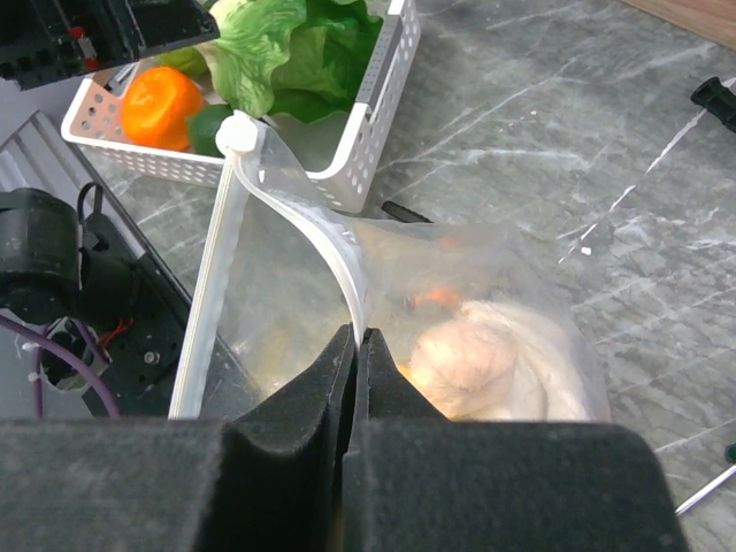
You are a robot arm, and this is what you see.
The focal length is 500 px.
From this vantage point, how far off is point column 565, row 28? ~42.4 cm
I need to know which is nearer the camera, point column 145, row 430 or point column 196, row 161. point column 145, row 430
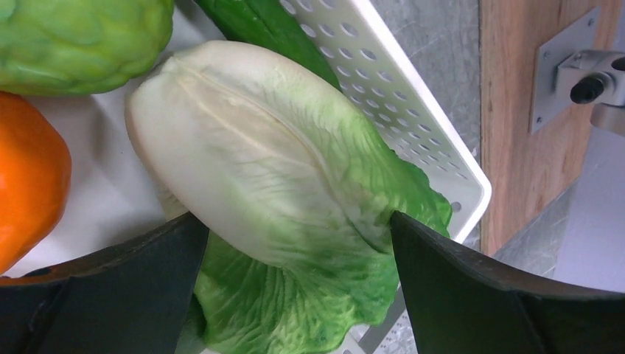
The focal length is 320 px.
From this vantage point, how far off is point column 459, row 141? ~17.7 cm
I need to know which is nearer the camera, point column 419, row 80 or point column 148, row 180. point column 419, row 80
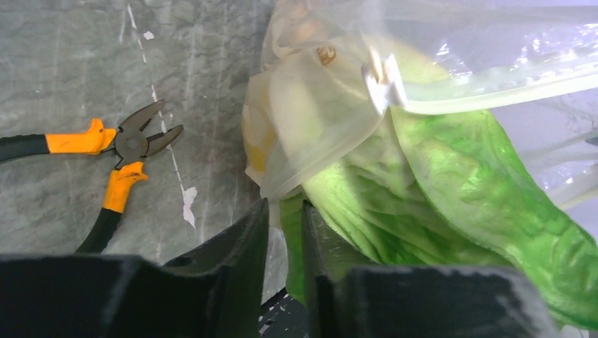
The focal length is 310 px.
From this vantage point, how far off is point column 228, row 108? ~27.9 cm
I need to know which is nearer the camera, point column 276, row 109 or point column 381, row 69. point column 381, row 69
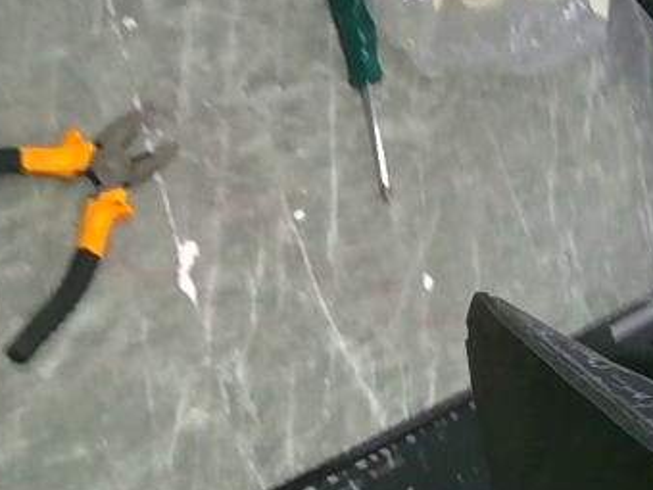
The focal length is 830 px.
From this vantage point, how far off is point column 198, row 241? ~43.0 cm
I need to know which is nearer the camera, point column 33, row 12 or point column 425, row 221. point column 33, row 12
